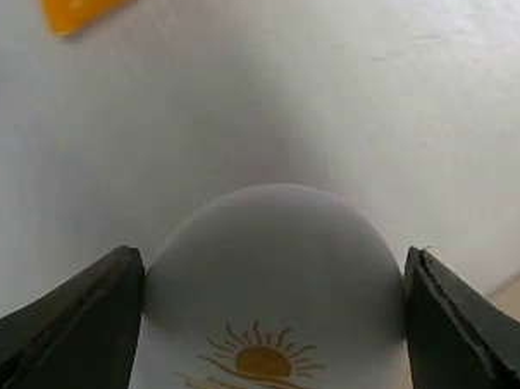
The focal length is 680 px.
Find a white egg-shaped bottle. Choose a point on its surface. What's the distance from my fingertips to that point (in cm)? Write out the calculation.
Where the fingertips would meet: at (274, 264), depth ≈ 14.9 cm
White egg-shaped bottle: at (271, 346), depth ≈ 13.6 cm
Forward = object depth − fingertip depth = 13.6 − 14.9 = -1.3 cm
Right of the fingertips ≈ 0.0 cm
Down from the fingertips ≈ 1.5 cm
Total distance = √(forward² + right² + down²) = √((-1.3)² + 0.0² + 1.5²) = 2.0 cm
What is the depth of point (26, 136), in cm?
24.7
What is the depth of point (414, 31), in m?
0.23
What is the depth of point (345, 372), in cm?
13.9
